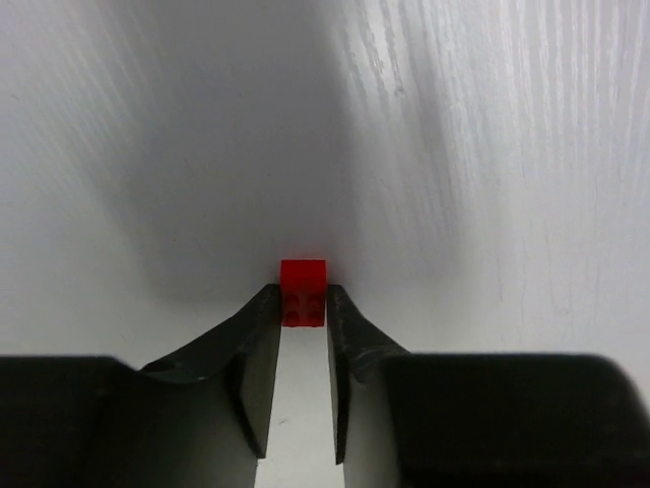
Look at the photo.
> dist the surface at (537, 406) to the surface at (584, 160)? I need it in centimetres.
12.3 cm
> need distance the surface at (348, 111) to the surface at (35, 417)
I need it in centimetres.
10.5 cm
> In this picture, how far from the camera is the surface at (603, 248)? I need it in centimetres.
14.4 cm
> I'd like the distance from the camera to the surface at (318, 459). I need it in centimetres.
21.2 cm
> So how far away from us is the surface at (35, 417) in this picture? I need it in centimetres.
3.1 cm
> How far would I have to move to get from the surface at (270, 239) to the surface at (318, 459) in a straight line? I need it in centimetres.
13.9 cm
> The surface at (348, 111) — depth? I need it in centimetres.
11.6 cm
